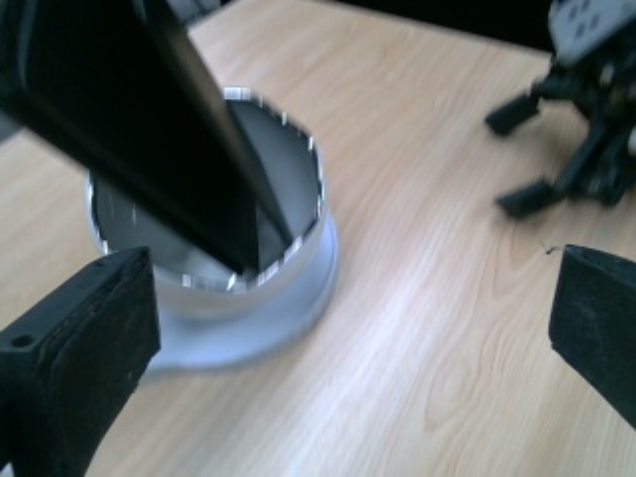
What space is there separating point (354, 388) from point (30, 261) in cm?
26.5

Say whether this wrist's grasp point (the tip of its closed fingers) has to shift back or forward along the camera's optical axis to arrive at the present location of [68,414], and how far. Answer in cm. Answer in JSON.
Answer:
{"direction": "back", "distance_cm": 5.1}

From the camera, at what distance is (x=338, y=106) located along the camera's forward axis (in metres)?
0.42

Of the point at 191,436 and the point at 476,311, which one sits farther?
the point at 476,311

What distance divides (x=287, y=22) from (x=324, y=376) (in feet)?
1.48

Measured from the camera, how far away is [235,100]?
26.2 centimetres

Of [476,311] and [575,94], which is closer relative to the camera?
[476,311]

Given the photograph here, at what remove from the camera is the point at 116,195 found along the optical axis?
23.7 cm

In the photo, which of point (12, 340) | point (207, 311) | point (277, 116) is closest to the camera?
point (12, 340)

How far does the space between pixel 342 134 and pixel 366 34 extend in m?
0.18

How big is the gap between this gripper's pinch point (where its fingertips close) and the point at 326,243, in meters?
0.19

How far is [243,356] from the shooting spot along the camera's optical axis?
0.833ft

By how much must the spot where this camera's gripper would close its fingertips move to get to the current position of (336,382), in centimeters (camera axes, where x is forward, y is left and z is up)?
(14.0, -0.4, -7.7)

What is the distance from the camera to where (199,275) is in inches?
11.45

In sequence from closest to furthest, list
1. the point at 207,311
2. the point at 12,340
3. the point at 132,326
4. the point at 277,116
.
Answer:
the point at 12,340
the point at 132,326
the point at 207,311
the point at 277,116

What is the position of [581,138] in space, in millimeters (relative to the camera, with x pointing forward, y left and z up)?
(369, -223, 85)

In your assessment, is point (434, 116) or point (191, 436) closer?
point (191, 436)

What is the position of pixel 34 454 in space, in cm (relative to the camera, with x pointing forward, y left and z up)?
(6.0, 4.0, -3.1)

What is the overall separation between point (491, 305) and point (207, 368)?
18.2 cm

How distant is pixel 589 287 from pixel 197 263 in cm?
24.9

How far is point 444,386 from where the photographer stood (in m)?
0.25

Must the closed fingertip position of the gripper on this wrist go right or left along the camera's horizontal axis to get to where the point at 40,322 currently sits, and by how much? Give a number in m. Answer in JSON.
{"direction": "left", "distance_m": 0.048}

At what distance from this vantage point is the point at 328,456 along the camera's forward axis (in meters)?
0.23

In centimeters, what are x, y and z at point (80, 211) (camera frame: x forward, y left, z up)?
(35.6, 20.0, 2.3)

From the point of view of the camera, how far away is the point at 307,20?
1.748 ft

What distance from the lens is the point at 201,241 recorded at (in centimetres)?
20.4
